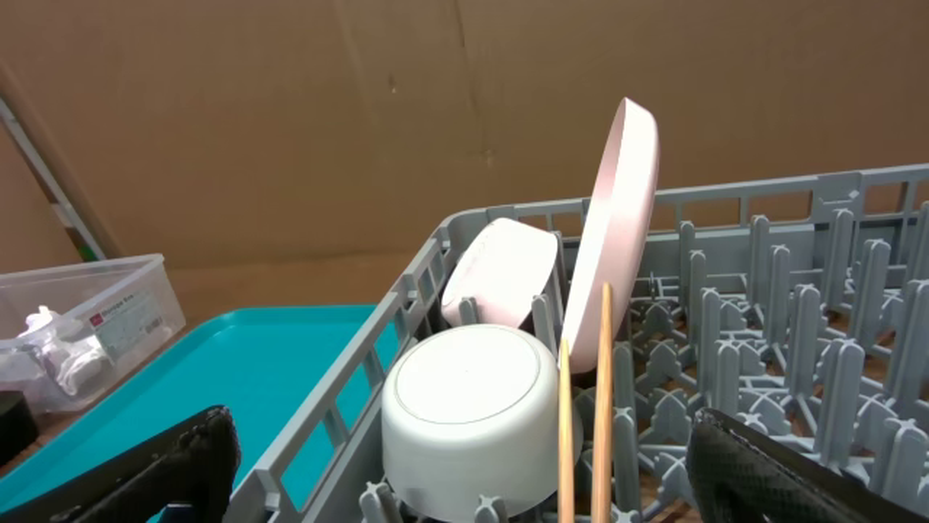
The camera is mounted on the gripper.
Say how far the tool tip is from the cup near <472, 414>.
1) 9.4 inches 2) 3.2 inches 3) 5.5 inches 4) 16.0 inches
3)
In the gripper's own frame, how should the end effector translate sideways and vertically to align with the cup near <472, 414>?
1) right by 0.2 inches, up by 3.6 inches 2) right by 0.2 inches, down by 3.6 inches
2)
